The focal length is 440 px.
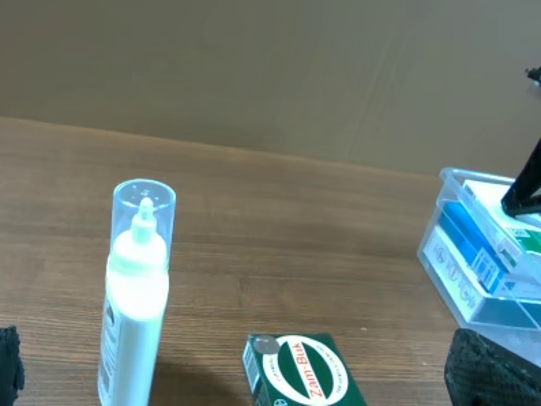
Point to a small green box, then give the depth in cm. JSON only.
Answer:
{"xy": [305, 383], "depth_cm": 27.9}

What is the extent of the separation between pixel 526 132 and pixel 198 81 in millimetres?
502

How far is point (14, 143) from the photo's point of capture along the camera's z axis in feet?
1.619

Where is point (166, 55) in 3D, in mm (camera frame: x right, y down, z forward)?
(-130, -186, 545)

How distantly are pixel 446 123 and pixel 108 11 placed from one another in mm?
488

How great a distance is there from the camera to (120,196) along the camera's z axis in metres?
0.202

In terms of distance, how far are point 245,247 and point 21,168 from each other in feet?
0.840

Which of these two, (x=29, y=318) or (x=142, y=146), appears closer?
(x=29, y=318)

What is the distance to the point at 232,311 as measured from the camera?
353mm

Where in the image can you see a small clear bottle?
[135,305]

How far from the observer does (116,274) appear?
0.204 meters

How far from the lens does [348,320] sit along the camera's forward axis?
378 millimetres

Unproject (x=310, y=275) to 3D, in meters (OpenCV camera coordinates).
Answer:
(0.036, 0.068, 0.417)

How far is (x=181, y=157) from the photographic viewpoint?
1.851ft

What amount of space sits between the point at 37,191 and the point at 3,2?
23.9 centimetres

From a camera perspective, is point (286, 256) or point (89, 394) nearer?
point (89, 394)

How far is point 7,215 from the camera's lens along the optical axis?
0.382m

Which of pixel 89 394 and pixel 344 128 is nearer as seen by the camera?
pixel 89 394

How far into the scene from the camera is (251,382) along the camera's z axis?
0.948 ft
